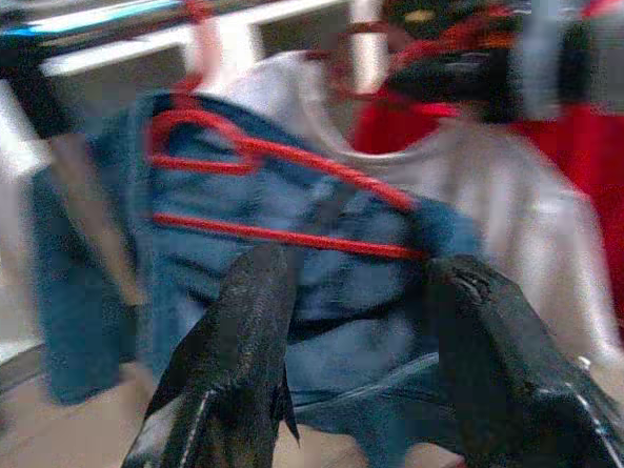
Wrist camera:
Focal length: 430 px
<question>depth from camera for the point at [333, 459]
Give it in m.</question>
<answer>approximately 0.908 m</answer>
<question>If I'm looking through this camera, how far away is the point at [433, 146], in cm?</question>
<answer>approximately 35.3 cm</answer>
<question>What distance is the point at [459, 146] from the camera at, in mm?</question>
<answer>approximately 344 mm</answer>
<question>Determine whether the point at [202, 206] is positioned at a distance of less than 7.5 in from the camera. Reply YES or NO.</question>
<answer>NO</answer>
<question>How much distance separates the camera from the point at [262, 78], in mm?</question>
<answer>approximately 388 mm</answer>
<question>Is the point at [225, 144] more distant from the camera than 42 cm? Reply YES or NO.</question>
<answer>NO</answer>
